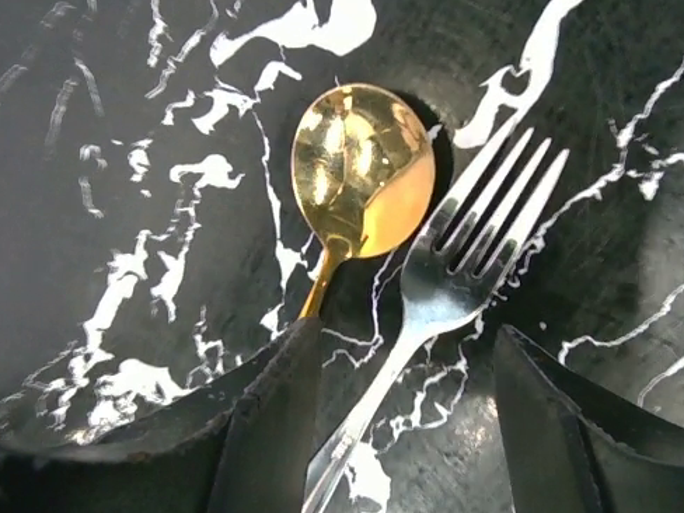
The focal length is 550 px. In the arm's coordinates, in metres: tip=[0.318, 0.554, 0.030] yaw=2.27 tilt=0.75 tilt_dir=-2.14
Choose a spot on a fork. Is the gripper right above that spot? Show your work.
Fork: pixel (456, 264)
Going straight down, the gripper lands at: (406, 333)
Gap right in the picture ≈ 0.015 m
Gap up in the picture ≈ 0.020 m
Picture right, in the arm's axes = (cos(yaw), sin(yaw)) = (cos(2.27), sin(2.27)) = (-0.644, 0.765)
Picture up, in the arm's axes = (-sin(yaw), cos(yaw)) = (-0.765, -0.644)
Move = gap right · picture right + gap up · picture up = 0.015 · (-0.644, 0.765) + 0.020 · (-0.765, -0.644) = (-0.025, -0.001) m
New position = tip + move = (0.318, 0.554) + (-0.025, -0.001) = (0.293, 0.553) m
Length of the move = √((-0.025)² + (-0.001)²) = 0.025 m
Lined up (within 0.02 m)? 0.025 ≥ 0.02, so no
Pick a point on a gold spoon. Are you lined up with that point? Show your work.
Gold spoon: pixel (363, 173)
Going straight down, the gripper lands at: (406, 333)
Gap right in the picture ≈ -0.004 m
Gap up in the picture ≈ 0.043 m
Picture right, in the arm's axes = (cos(yaw), sin(yaw)) = (cos(2.27), sin(2.27)) = (-0.644, 0.765)
Picture up, in the arm's axes = (-sin(yaw), cos(yaw)) = (-0.765, -0.644)
Move = gap right · picture right + gap up · picture up = -0.004 · (-0.644, 0.765) + 0.043 · (-0.765, -0.644) = (-0.030, -0.031) m
New position = tip + move = (0.318, 0.554) + (-0.030, -0.031) = (0.288, 0.523) m
Length of the move = √((-0.030)² + (-0.031)²) = 0.043 m
Lined up (within 0.02 m)? 0.043 ≥ 0.02, so no
